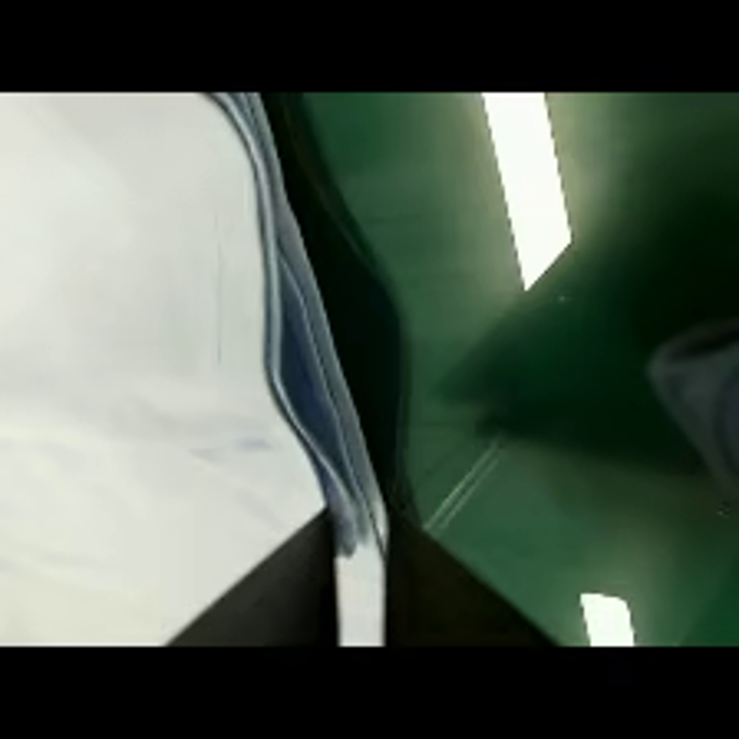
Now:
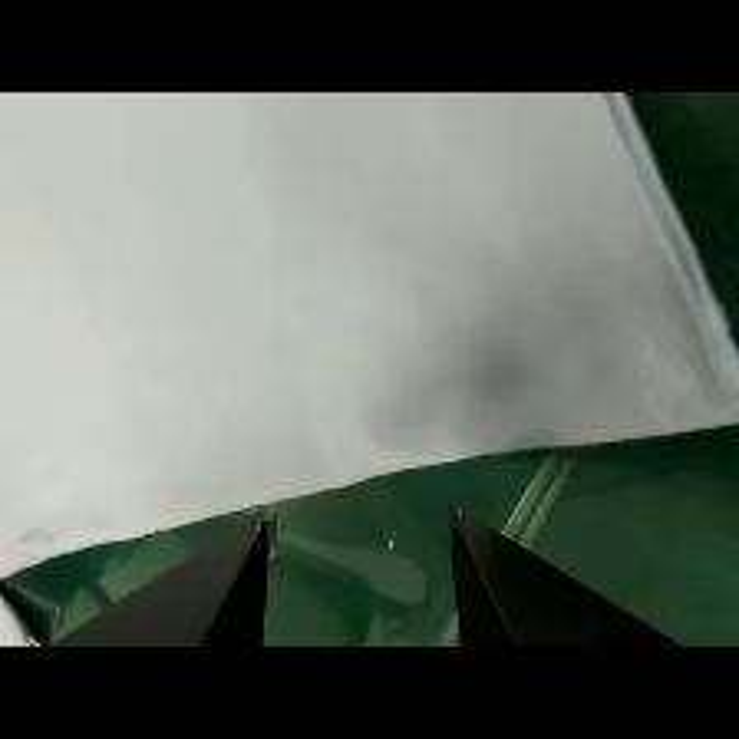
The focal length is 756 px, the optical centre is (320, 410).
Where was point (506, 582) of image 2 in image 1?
on the gripper
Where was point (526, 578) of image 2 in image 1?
on the gripper
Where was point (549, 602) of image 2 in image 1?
on the gripper
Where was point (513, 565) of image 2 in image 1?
on the gripper
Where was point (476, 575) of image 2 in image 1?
on the gripper
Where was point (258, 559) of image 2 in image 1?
on the gripper
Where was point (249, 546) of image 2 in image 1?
on the gripper
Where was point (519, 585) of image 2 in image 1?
on the gripper
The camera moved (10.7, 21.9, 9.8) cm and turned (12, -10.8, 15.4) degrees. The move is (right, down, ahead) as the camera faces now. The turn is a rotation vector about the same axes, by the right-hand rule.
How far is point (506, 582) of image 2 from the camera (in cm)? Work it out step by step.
Match in image 1: it moves with the camera, so can't triangulate
Estimated depth ~ 12.5 cm
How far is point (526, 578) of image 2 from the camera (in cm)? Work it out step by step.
Match in image 1: it moves with the camera, so can't triangulate
Estimated depth ~ 12.6 cm
